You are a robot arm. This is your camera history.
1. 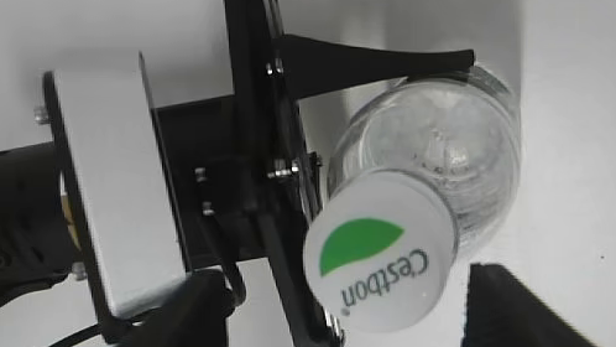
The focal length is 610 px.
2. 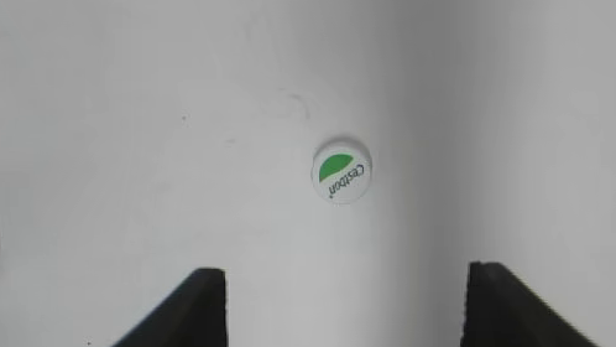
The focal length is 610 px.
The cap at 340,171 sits 18.2 cm from the gripper's fingertips.
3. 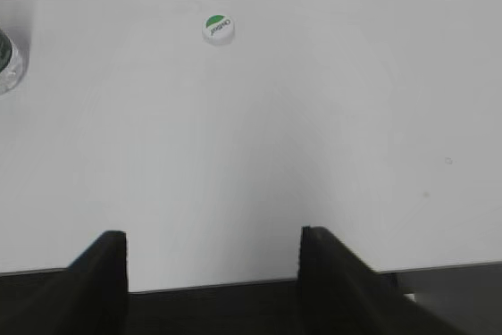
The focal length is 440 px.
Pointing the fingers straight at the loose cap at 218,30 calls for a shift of 1.1 cm right and 2.1 cm up.
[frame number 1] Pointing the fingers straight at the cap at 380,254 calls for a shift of 0.6 cm right and 1.3 cm up.
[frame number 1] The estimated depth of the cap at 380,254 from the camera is 11.6 cm.
